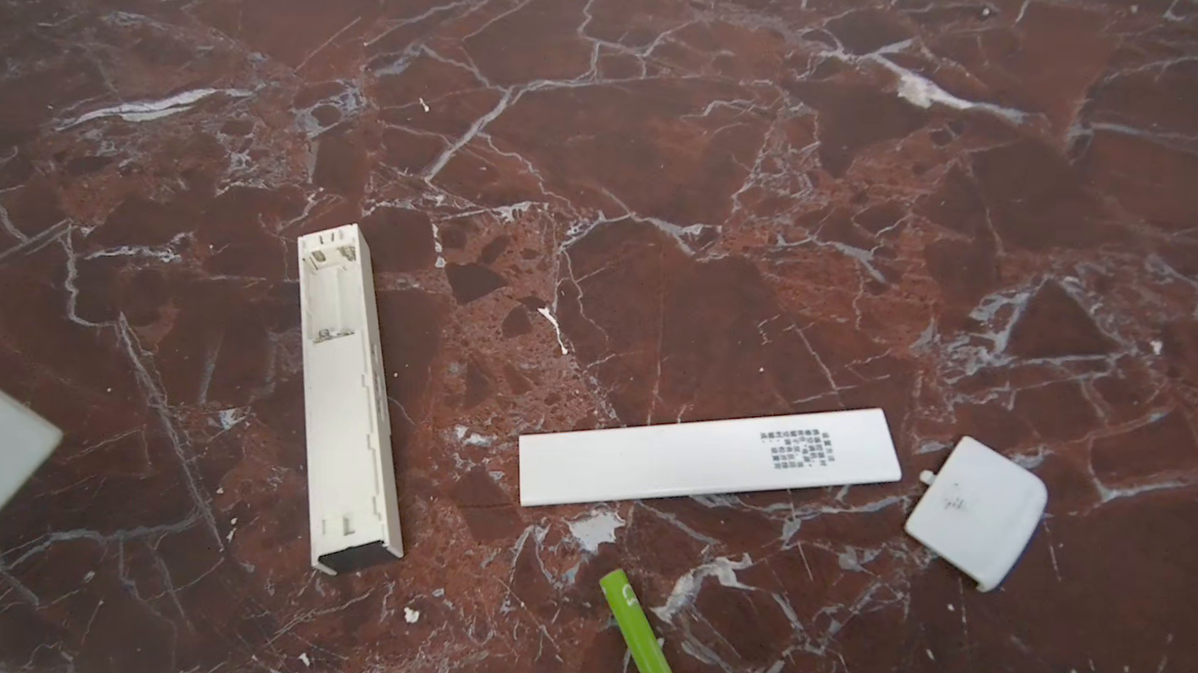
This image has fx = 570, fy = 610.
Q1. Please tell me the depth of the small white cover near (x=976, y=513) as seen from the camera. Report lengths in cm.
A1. Around 21.6 cm.

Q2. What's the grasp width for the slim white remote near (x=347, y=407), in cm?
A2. About 3.4 cm.

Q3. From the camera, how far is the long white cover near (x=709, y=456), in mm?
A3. Maybe 235 mm.

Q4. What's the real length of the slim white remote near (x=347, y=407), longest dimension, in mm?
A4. Roughly 151 mm at its longest.

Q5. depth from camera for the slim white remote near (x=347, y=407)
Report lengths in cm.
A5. About 23.6 cm from the camera.

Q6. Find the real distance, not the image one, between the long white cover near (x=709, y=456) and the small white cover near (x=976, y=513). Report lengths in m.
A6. Just about 0.100 m.

